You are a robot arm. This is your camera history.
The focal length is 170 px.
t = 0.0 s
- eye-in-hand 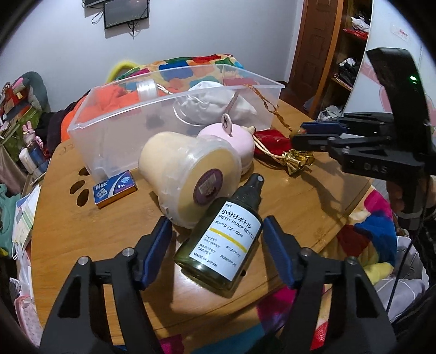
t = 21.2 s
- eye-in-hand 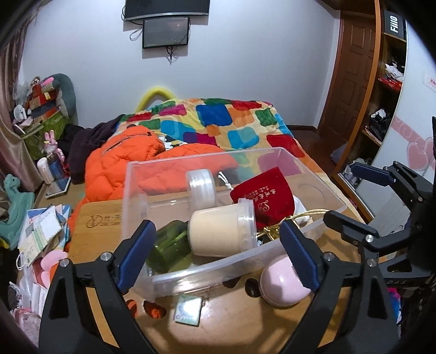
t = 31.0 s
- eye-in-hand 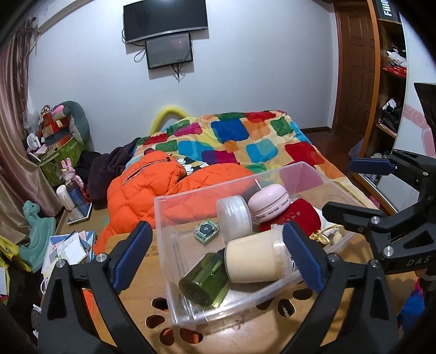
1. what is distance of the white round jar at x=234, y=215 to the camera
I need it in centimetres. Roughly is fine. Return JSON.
{"value_cm": 20}
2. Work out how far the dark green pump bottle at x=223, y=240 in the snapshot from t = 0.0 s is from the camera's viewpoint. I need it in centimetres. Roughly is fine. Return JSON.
{"value_cm": 9}
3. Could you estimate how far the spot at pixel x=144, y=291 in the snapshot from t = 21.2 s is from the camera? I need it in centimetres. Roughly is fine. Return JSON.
{"value_cm": 11}
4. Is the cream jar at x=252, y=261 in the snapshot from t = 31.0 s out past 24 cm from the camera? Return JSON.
{"value": false}
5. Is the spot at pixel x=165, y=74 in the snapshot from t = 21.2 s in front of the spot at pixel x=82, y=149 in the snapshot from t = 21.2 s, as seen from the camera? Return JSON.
{"value": false}
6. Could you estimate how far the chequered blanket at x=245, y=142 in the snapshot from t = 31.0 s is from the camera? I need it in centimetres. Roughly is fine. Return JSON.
{"value_cm": 75}
